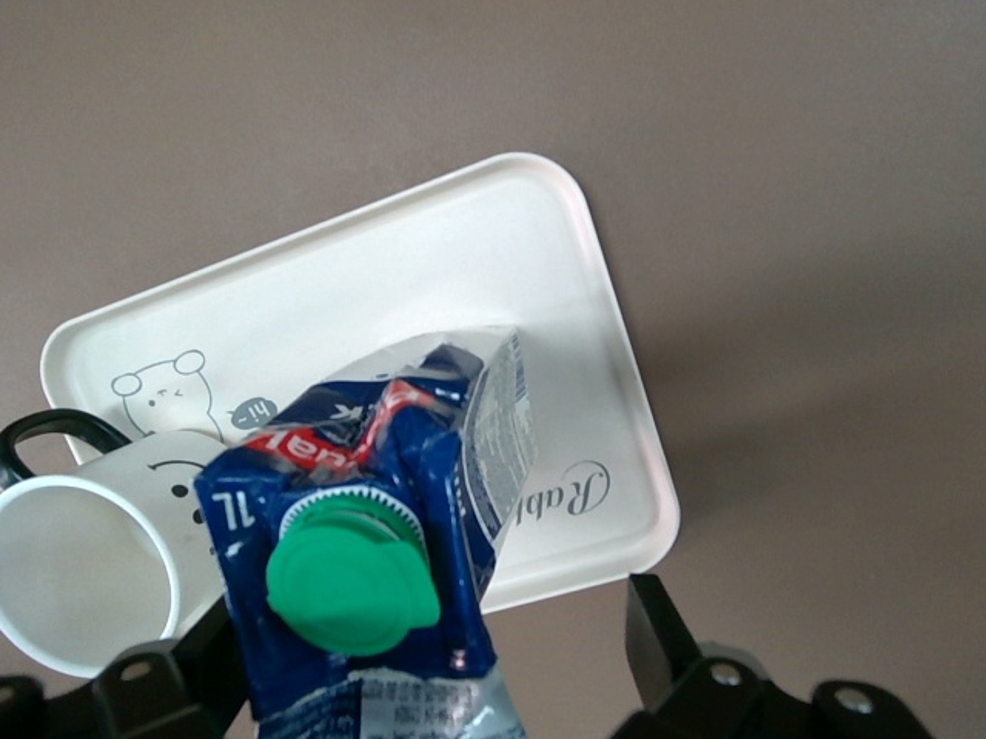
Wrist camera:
Which direction along each gripper axis, and how far, to get the fingertips on the tray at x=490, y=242 in inches? Format: JSON Use signs: + is right and up and forward.
=> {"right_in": 0.4, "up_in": 4.2, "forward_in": 5.5}
How far are the fingers' ends from the cup in inches? Format: JSON
=> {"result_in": 9.1}
